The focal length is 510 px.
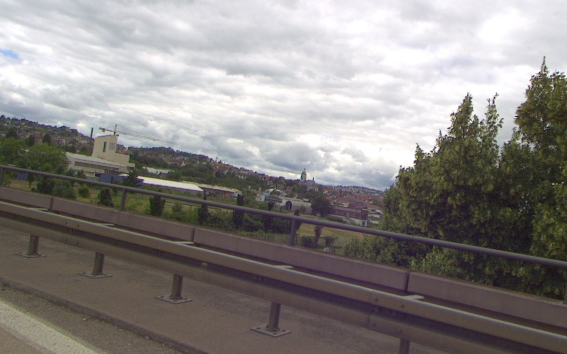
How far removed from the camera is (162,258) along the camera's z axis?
5252mm

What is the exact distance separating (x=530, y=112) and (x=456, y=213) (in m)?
2.01

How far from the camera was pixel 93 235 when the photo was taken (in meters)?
5.97

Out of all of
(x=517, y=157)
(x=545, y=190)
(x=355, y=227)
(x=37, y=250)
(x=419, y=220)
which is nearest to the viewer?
(x=355, y=227)

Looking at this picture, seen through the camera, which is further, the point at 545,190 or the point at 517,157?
the point at 517,157

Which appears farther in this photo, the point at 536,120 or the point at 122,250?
the point at 536,120

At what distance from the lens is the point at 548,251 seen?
7156mm

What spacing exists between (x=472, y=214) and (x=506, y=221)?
4.24 ft

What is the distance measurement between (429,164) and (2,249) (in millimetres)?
6716

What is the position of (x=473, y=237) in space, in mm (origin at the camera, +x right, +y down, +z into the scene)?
(3244, 995, 8305)

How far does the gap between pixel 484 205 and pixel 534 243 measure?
1.00 meters

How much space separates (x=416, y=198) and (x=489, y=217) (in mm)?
1525

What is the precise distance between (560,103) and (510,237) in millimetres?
2225

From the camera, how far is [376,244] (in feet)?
64.9

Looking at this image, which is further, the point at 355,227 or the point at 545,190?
the point at 545,190

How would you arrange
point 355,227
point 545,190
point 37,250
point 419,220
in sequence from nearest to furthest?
point 355,227
point 37,250
point 545,190
point 419,220

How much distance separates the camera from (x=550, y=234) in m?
6.94

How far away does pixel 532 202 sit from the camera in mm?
8151

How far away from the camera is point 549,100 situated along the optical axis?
25.7 ft

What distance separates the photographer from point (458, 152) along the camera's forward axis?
25.5 feet

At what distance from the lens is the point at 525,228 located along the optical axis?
316 inches

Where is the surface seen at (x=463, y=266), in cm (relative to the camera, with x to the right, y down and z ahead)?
(302, 145, 818)

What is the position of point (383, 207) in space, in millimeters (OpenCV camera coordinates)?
(4572, 1315, 22567)
